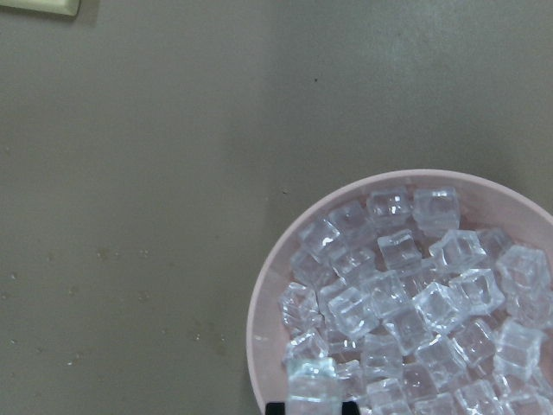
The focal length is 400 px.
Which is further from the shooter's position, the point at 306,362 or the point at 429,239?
the point at 429,239

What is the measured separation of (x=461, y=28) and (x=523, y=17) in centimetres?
4.5

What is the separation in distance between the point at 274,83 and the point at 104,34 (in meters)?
0.166

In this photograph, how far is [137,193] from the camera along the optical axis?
355mm

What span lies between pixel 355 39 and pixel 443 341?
0.236 m

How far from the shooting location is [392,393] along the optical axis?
0.844 ft

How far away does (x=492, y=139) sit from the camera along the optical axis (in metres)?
0.306

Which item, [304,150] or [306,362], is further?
[304,150]

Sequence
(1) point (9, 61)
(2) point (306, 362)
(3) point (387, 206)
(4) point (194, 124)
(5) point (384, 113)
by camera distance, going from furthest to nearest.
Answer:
(1) point (9, 61) > (4) point (194, 124) > (5) point (384, 113) > (3) point (387, 206) > (2) point (306, 362)

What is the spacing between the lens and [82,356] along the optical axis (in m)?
0.362

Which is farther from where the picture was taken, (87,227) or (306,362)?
(87,227)

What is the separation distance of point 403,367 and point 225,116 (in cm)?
23.6

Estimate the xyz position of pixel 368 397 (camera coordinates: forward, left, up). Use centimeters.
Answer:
(26.1, -5.9, -12.5)

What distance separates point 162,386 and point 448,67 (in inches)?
14.01

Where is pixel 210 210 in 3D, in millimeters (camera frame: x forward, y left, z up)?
(343, 58, -4)

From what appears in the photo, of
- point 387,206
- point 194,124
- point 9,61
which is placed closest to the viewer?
point 387,206

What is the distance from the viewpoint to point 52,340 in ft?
1.205

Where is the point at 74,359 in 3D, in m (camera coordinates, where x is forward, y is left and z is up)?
(0.363, 0.185, -0.139)

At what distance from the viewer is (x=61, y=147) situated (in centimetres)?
36.8

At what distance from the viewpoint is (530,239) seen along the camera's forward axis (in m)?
0.236

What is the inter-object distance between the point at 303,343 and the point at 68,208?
0.812ft

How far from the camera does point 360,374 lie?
0.262 m

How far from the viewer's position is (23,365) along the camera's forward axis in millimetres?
372
